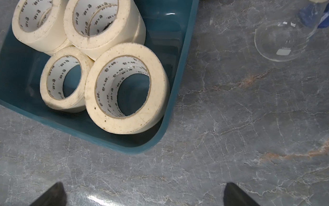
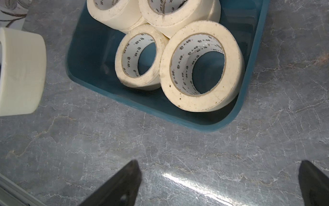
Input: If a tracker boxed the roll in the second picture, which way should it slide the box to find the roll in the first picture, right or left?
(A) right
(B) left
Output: (B) left
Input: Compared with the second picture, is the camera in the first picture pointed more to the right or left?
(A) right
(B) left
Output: (A) right
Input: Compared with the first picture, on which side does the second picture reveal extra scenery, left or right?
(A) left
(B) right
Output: (A) left
